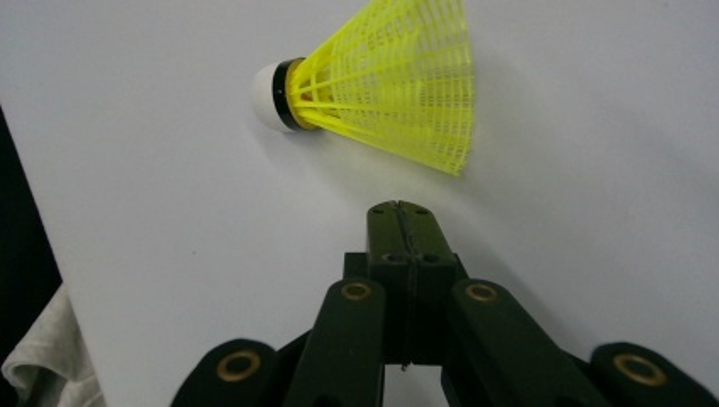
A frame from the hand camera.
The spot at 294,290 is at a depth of 0.132 m.
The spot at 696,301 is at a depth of 0.107 m.
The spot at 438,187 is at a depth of 0.133 m.
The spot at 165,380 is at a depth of 0.131 m.
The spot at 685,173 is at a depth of 0.119 m.
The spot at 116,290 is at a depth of 0.146 m.
